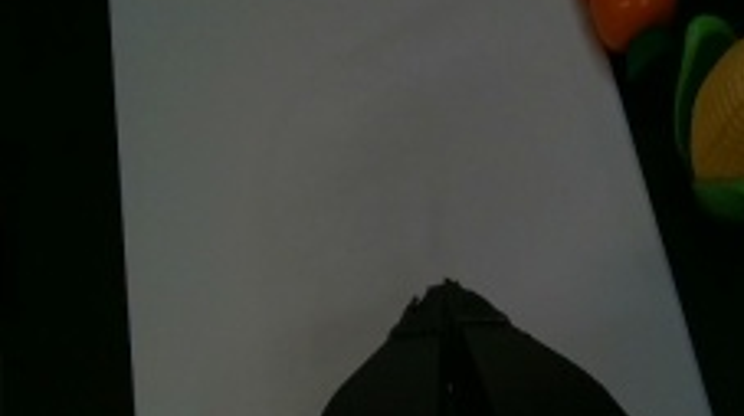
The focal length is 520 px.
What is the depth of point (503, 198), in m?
0.25
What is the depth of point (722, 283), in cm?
21.8
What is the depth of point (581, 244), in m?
0.23
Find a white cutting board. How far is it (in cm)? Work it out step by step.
Pixel: (358, 73)
Edges: (127, 229), (615, 89)
Apparent size = √((615 - 127)² + (229 - 89)²) = 508 px
True size ≈ 27.7 cm
Distance from the camera = focal length · true size / apparent size = 520 · 27.7 / 508 = 28.4 cm
